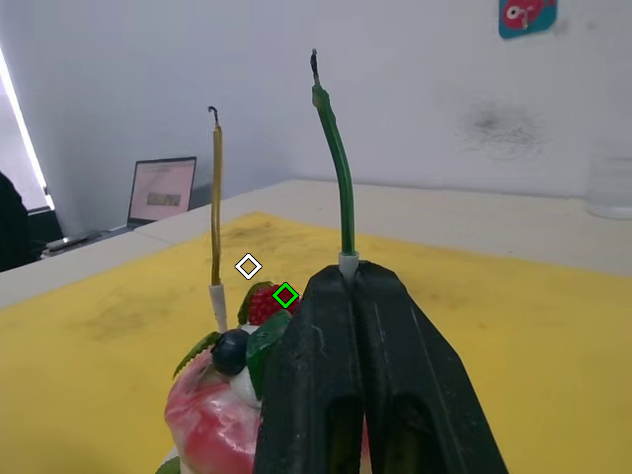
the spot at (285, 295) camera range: 138 millimetres
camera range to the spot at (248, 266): 406 millimetres
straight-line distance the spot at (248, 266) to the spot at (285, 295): 275 millimetres
